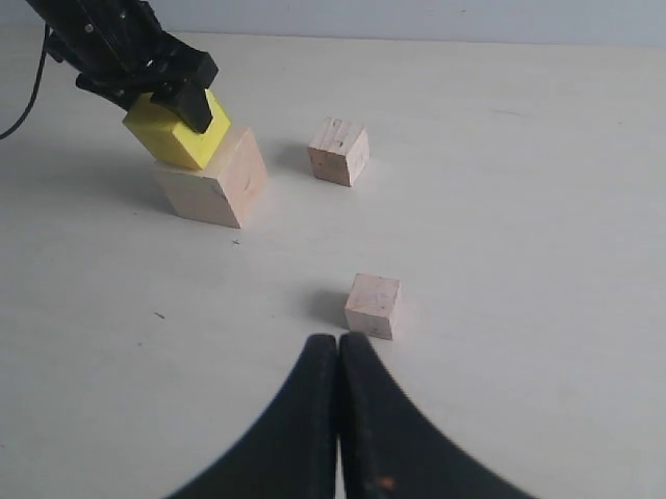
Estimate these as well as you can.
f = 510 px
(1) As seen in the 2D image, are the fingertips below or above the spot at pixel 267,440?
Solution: Above.
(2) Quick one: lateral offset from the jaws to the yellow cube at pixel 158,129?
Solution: Left by 151mm.
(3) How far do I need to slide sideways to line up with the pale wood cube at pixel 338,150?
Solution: Right by 11mm.
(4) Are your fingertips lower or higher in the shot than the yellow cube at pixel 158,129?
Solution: Lower.
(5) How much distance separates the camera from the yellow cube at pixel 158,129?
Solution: 458mm.
